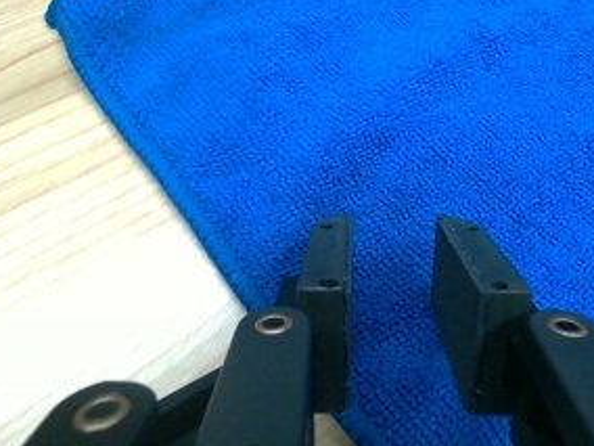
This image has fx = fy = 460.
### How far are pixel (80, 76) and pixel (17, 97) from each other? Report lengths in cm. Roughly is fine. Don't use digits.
Two centimetres

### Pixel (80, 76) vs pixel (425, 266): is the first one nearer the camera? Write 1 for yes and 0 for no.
0

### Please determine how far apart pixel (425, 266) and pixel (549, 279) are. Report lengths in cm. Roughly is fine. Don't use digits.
Three centimetres

